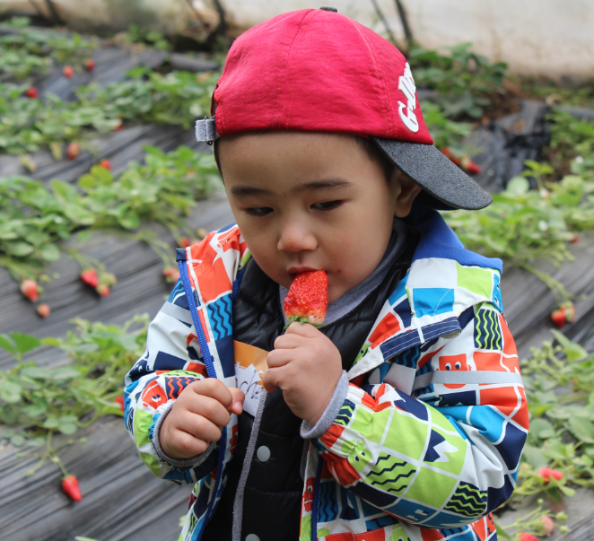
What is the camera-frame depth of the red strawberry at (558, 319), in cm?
249.8
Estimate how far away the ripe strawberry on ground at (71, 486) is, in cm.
176.8
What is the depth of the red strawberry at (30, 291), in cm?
253.3
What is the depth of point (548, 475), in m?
1.66
